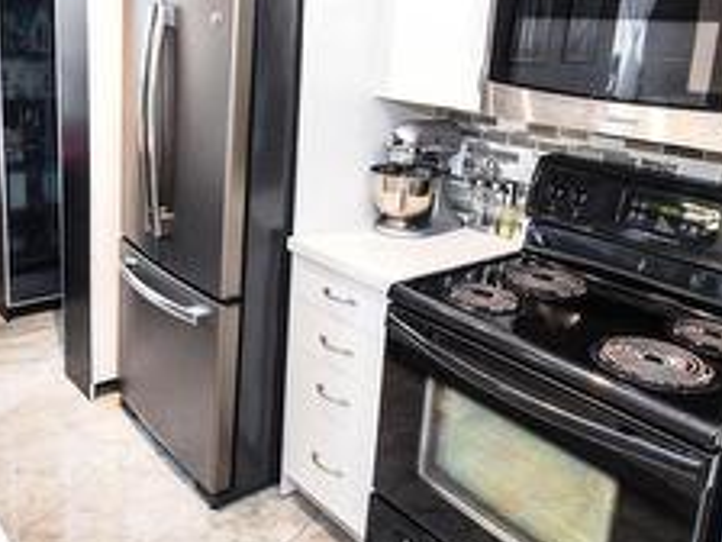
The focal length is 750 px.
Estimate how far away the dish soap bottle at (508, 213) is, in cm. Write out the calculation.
Edges: (513, 181), (508, 239)
Real size: about 18.2 cm
Size in pixels = sqrt((513 - 508)^2 + (239 - 181)^2) = 58 px
Distance from the camera = focal length * real size / size in pixels = 750 * 18.2 / 58 = 235.3 cm
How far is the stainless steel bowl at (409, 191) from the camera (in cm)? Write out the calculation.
Edges: (404, 162), (404, 229)
Real size: about 20.8 cm
Size in pixels = 229 - 162 = 67 px
Distance from the camera = focal length * real size / size in pixels = 750 * 20.8 / 67 = 232.8 cm
